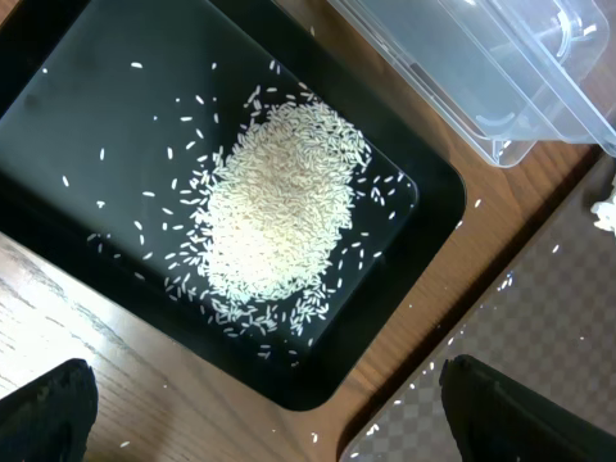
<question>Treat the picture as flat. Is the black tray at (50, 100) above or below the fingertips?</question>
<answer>Above.</answer>
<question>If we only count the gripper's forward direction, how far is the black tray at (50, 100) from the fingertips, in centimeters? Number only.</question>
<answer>18.2</answer>
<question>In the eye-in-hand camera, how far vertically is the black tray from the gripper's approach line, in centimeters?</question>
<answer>up: 3.4</answer>
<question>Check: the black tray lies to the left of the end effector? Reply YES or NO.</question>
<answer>YES.</answer>
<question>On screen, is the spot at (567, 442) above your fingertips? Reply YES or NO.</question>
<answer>NO.</answer>
